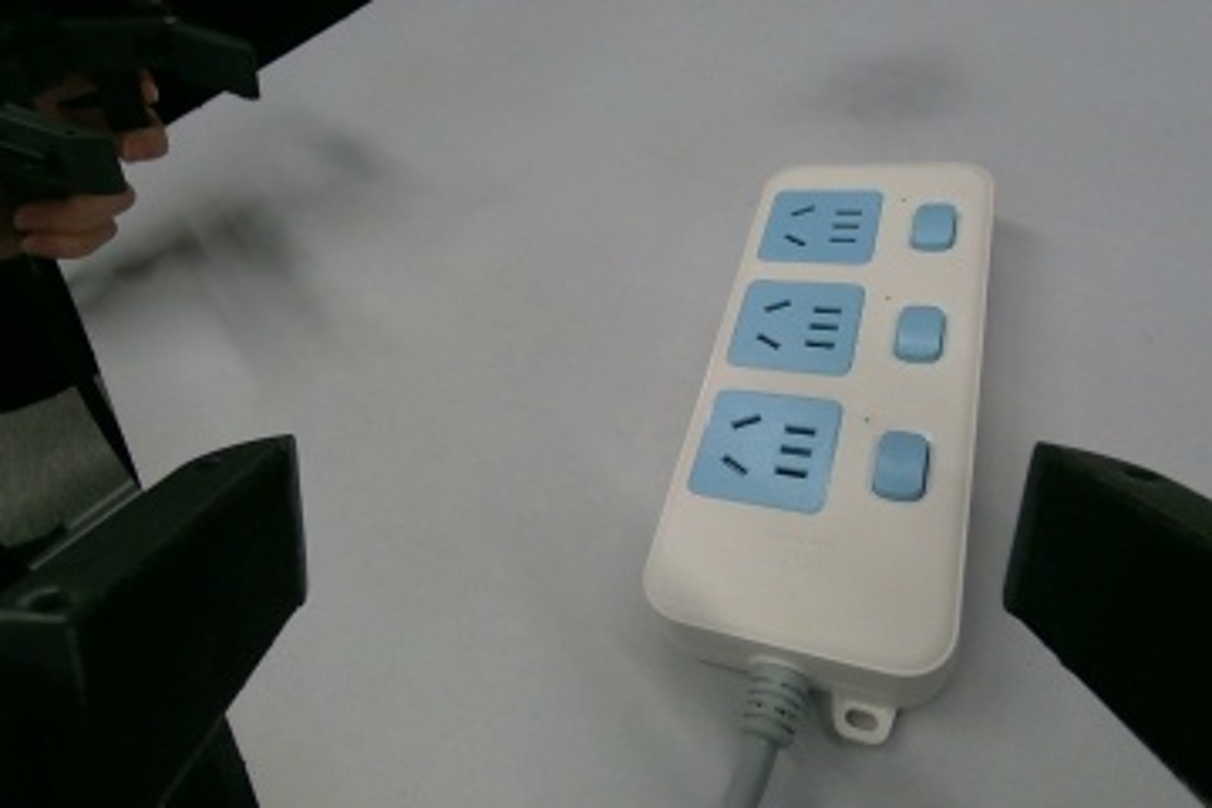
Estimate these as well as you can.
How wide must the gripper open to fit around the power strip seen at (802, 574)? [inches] About 2.7 in across.
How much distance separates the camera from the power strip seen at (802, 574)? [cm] Depth: 16.9 cm.
